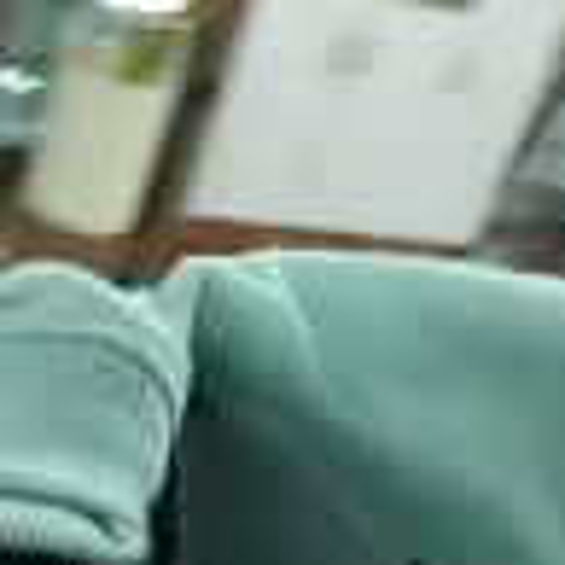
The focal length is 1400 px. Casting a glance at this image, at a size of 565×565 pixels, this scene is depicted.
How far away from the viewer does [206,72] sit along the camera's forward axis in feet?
7.848

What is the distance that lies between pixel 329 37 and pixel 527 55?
456 millimetres

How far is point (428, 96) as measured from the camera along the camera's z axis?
2.640 metres

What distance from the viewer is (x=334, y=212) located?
8.721 ft

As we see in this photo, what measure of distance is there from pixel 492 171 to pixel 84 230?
0.903 metres

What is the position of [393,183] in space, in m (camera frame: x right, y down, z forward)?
(0.210, -0.189, 2.697)

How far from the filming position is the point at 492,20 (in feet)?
8.627

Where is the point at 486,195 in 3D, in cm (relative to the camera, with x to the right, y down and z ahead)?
(40.2, -17.5, 282.6)

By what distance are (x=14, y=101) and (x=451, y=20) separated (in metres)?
0.810

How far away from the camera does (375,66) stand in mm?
2548

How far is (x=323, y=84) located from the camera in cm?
250.8

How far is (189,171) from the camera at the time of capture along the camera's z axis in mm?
2462

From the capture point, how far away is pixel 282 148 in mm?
2528

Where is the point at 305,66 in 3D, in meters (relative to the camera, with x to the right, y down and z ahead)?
(0.041, -0.380, 2.469)

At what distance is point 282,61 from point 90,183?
42.2 cm

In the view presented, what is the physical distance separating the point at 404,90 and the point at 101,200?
64.9 centimetres

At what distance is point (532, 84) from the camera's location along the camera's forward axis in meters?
2.750
